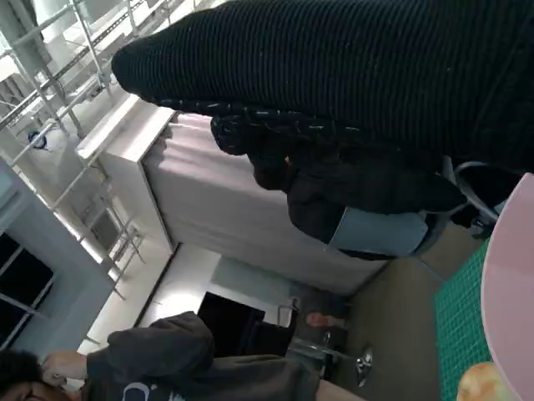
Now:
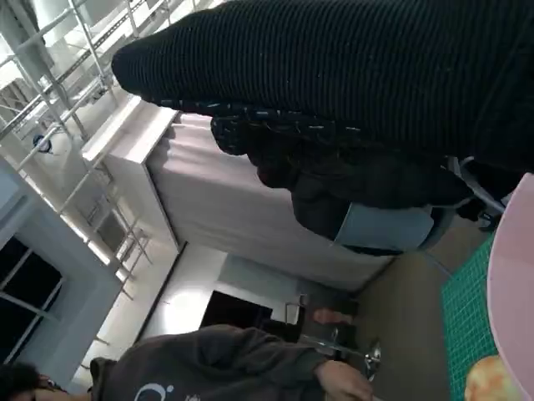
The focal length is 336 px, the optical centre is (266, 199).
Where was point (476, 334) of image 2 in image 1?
[468, 341]
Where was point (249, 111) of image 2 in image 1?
on the gripper
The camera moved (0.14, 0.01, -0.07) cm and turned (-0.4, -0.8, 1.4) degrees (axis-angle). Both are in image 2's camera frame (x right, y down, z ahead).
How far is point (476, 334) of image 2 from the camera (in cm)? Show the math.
In image 1: (468, 341)
Lens distortion: small
Corrected for the turn = (468, 341) rotated by (0.4, 0.8, -1.4) degrees = (477, 334)
Parallax in x = 477 - 476 = 1 px, too small to triangulate
Depth ≈ 46.5 cm
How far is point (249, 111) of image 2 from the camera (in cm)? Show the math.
In image 1: it moves with the camera, so can't triangulate
Depth ≈ 7.2 cm
